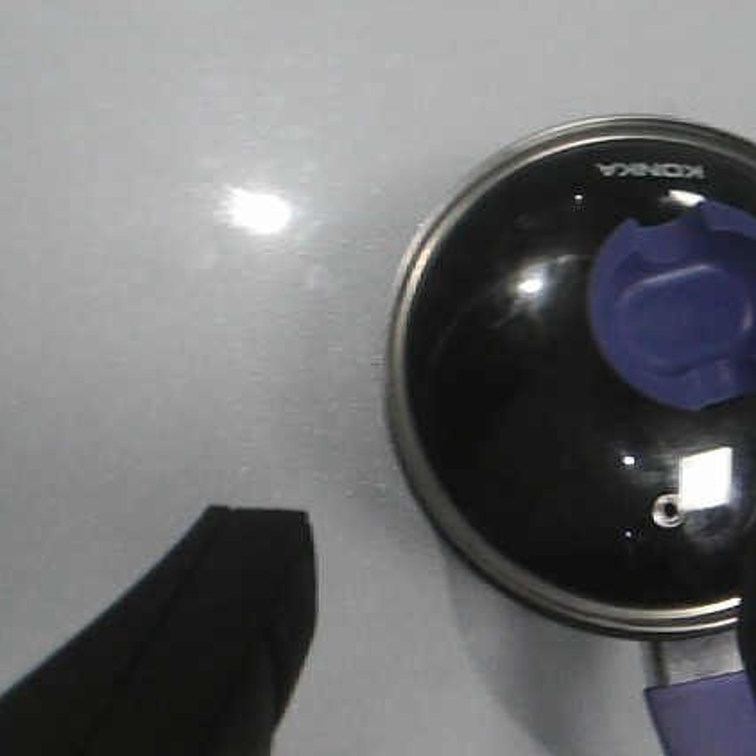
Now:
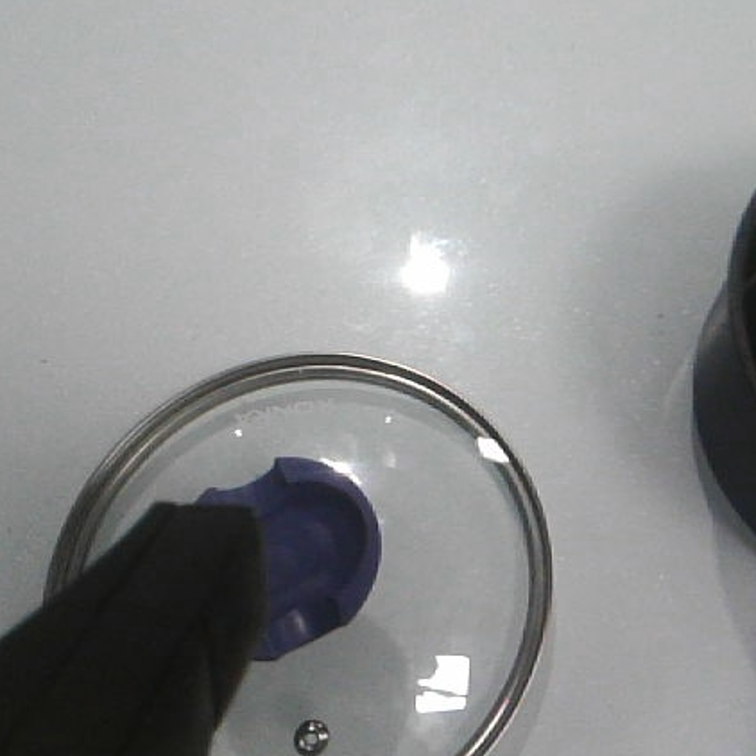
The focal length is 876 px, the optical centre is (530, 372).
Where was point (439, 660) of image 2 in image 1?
hidden
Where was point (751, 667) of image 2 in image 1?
[486, 691]
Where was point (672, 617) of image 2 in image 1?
[410, 660]
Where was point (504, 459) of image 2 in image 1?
hidden
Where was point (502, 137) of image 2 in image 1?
[188, 196]
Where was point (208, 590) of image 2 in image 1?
on the gripper
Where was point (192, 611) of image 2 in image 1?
on the gripper
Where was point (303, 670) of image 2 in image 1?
out of view
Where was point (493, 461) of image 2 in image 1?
hidden
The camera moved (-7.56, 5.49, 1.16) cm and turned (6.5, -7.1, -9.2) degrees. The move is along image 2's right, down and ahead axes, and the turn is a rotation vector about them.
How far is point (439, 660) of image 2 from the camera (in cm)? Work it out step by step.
Match in image 1: hidden, so can't triangulate
Estimated depth ≈ 30.7 cm
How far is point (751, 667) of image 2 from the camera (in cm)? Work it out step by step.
Match in image 1: (486, 691)
Lens distortion: small
Corrected for the turn = (486, 691) rotated by (-6.5, 7.1, 9.2) degrees = (534, 805)
Shift in x = 534 - 751 = -217 px
Pixels from centre = 534 - 530 = 4 px
Depth = (focal length × move right - pixels from centre × move ahead) / shift = (876 × (-7.56) - 4 × 1.16) / (-217) = (-6622.56 - 4.64) / (-217) = -6627.2 / (-217) = 30.5 cm
